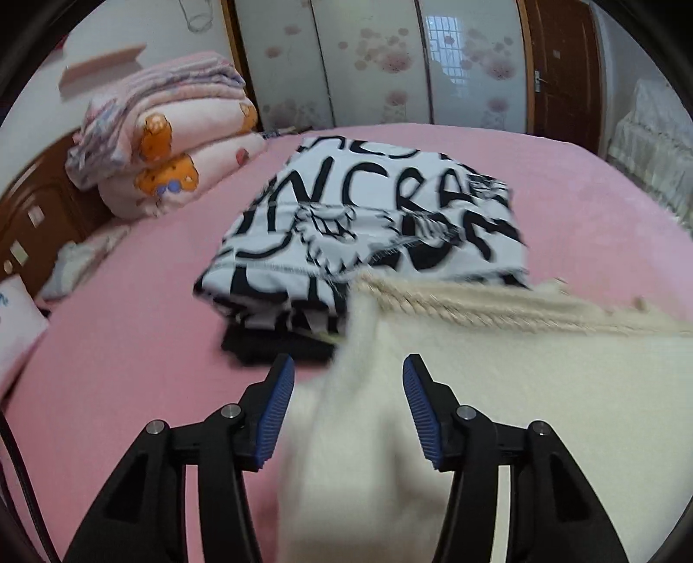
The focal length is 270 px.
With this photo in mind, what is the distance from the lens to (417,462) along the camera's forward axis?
12.7 cm

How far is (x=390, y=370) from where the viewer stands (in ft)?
0.530

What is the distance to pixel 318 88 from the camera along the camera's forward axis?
58.10 inches

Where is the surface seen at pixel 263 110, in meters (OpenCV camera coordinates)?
(-0.645, -1.453, 1.673)

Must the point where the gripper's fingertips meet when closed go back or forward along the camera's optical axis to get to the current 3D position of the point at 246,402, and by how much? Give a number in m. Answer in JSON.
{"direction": "back", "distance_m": 0.049}

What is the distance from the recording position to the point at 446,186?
0.257 metres

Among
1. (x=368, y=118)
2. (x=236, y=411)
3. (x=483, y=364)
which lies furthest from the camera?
(x=368, y=118)

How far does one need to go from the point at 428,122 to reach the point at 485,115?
1.365 feet

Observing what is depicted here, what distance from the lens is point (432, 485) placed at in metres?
0.115

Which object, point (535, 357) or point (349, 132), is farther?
point (349, 132)

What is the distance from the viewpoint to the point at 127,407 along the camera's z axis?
0.200 metres

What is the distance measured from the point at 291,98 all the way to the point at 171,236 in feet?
5.556

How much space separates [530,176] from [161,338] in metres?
0.762

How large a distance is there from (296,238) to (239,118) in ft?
3.169

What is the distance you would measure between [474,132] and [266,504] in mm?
1185

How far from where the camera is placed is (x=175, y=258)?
1.376 ft

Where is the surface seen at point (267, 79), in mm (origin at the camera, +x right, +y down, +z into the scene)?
(-592, -1622, 1472)

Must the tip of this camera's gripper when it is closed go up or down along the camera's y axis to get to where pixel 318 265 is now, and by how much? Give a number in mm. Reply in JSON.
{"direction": "up", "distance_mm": 55}

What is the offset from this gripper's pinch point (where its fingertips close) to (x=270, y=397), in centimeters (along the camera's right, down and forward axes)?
(-2.6, 0.1, -4.5)

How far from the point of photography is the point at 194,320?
0.956ft

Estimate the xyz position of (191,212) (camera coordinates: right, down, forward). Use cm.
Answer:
(-40.3, -21.3, 59.3)

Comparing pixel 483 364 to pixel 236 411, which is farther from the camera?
pixel 483 364

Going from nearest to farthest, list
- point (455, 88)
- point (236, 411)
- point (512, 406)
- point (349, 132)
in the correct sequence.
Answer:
1. point (236, 411)
2. point (512, 406)
3. point (349, 132)
4. point (455, 88)

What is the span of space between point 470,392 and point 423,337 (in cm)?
4.8

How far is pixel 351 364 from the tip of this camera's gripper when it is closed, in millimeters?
27

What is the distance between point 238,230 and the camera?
24.0cm

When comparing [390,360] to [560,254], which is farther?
[560,254]
